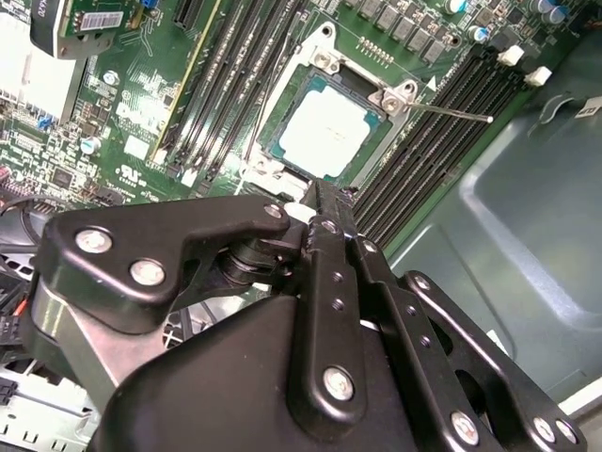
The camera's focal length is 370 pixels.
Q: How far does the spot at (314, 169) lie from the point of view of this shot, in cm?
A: 22.9 cm
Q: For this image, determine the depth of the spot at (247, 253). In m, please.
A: 0.107 m
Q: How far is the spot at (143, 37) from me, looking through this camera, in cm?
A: 20.1 cm
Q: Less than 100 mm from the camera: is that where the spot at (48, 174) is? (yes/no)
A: no
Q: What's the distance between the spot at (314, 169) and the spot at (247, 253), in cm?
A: 13.1 cm
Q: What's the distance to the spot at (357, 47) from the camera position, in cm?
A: 20.1 cm
